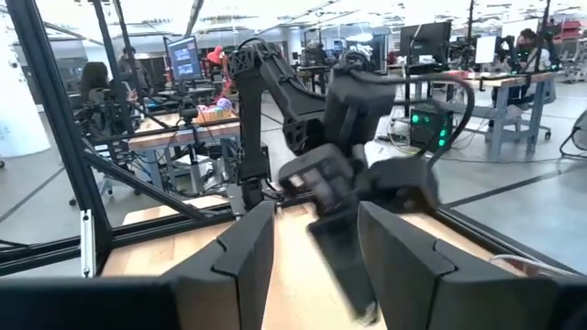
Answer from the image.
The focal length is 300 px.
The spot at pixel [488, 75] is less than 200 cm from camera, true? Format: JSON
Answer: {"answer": false}
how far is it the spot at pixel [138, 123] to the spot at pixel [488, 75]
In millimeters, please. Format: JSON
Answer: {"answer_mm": 3307}
